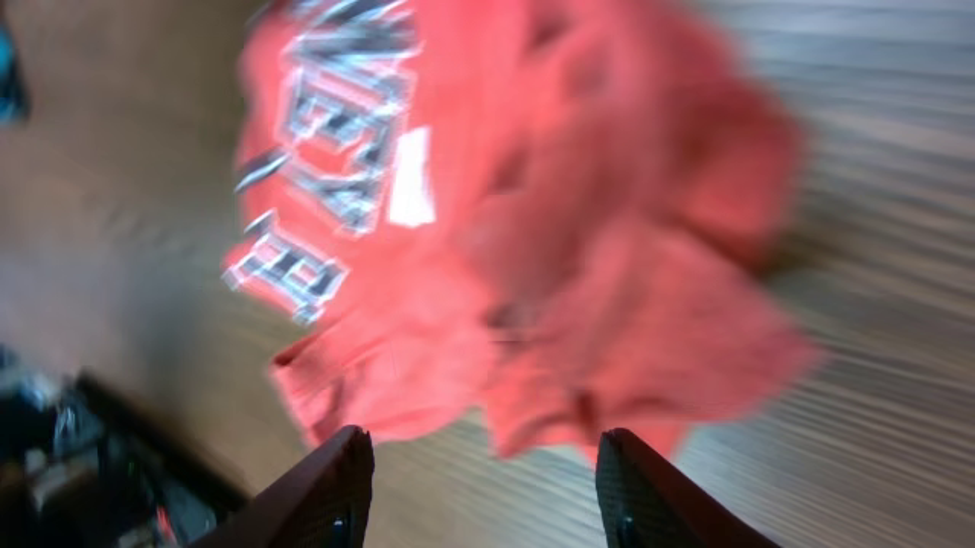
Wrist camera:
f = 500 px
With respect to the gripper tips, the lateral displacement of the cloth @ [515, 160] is 1.1 centimetres right.
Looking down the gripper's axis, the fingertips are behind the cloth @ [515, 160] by 10.0 centimetres.
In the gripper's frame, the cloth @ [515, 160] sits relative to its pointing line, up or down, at 3.5 centimetres up.
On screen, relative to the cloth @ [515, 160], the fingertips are lower.
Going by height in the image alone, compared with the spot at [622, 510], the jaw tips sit higher.
